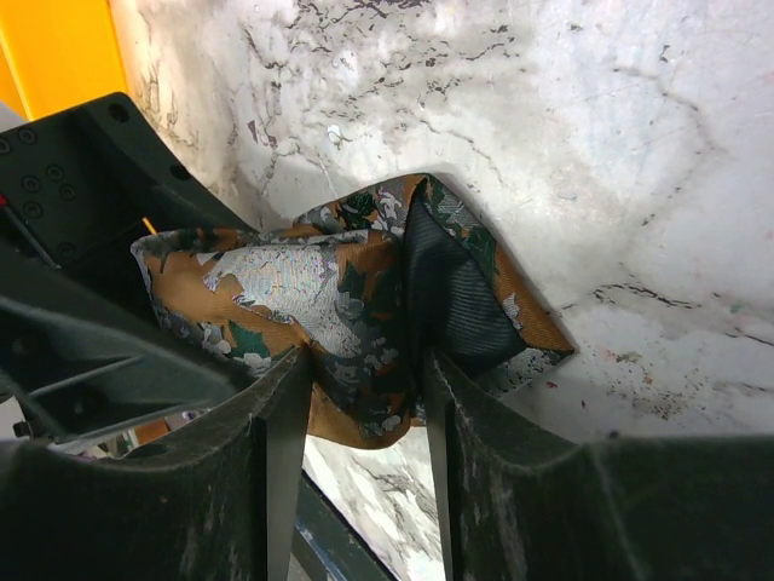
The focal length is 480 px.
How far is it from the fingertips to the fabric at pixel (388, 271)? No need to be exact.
Around 3 centimetres.
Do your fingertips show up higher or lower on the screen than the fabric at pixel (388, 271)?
Lower.
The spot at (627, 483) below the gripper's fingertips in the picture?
Yes.
